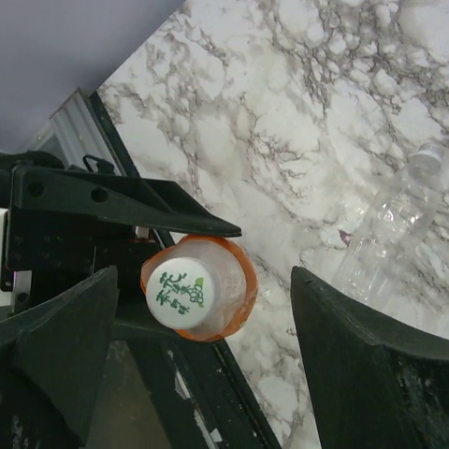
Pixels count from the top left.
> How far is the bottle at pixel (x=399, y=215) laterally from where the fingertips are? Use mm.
right: 224 mm
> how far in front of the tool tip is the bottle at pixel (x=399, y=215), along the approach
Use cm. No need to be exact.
21 cm
